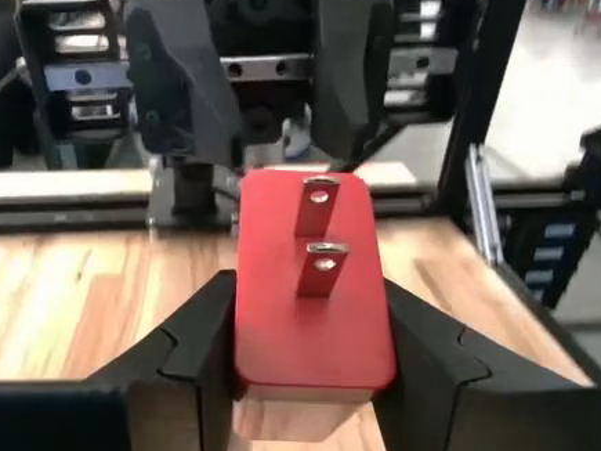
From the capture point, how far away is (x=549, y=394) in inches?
1.90

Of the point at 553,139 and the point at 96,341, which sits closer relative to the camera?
the point at 96,341

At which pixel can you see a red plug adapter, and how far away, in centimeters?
(308, 285), 8.2 centimeters

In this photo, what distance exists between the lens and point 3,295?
17.98 inches

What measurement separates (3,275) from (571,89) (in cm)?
427.5

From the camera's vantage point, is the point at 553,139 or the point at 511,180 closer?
the point at 511,180

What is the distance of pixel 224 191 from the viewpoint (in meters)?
0.596

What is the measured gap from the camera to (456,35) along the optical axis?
0.658 feet

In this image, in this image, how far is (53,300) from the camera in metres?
0.456

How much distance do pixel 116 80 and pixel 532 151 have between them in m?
2.928

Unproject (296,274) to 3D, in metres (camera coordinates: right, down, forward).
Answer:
(-0.001, 0.009, 0.086)

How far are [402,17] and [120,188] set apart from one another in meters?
0.546

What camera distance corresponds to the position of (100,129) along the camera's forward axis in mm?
194

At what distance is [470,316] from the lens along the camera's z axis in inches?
19.48

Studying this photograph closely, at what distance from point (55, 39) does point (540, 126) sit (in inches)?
133.61

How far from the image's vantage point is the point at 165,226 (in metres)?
0.567

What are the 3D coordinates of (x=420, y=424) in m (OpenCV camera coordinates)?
(0.019, 0.032, 0.075)
